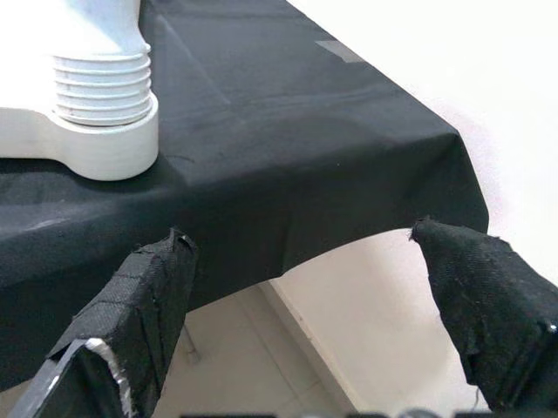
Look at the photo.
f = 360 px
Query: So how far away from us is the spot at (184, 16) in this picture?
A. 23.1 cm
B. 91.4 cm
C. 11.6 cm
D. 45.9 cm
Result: D.
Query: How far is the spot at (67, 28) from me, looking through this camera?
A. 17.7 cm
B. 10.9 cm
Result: A.
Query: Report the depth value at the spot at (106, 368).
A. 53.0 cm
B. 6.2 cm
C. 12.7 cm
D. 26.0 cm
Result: B.
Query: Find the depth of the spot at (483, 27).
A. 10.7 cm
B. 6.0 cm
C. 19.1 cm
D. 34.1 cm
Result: D.
